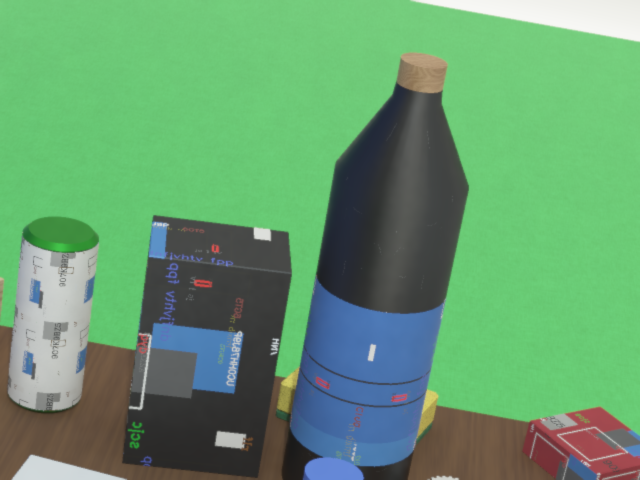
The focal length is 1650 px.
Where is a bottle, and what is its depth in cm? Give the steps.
Location: (380, 284)
Opposite edges: (318, 260), (448, 283)
Size in the image = √((448 − 318)² + (283 − 260)²) = 132 px
True size ≈ 8.6 cm
Distance = focal length × true size ÷ size in the image = 1650 × 8.6 ÷ 132 = 107.5 cm
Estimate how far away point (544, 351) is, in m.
3.231
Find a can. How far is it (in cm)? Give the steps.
Location: (52, 314)
Opposite edges: (41, 412), (62, 217)
Size in the image = √((62 − 41)² + (412 − 217)²) = 196 px
True size ≈ 14.0 cm
Distance = focal length × true size ÷ size in the image = 1650 × 14.0 ÷ 196 = 117.9 cm
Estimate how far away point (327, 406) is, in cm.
109.4
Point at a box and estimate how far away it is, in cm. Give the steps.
Location: (207, 346)
Opposite edges: (193, 470), (225, 224)
Size in the image = √((225 − 193)² + (470 − 224)²) = 248 px
True size ≈ 17.1 cm
Distance = focal length × true size ÷ size in the image = 1650 × 17.1 ÷ 248 = 113.8 cm
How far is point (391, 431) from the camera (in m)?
1.100
